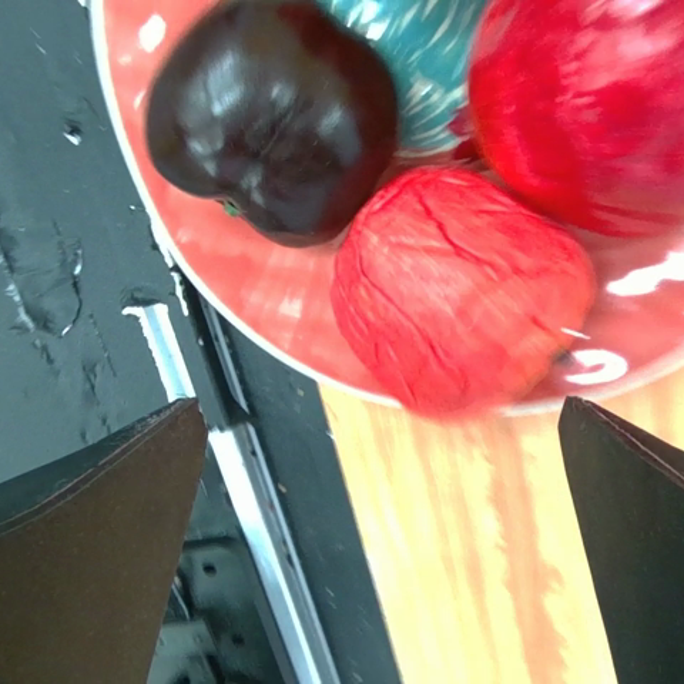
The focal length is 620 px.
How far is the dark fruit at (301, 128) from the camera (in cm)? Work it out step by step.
True span ≈ 5.6 cm
Opposite edges: (174, 50), (379, 177)
Span in the image = √((379 - 174)² + (177 - 50)²) = 241 px
Distance from the camera = focal length · true span / span in the image = 620 · 5.6 / 241 = 14.4 cm
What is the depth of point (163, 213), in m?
0.188
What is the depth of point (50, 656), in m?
0.082
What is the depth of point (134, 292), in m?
0.225
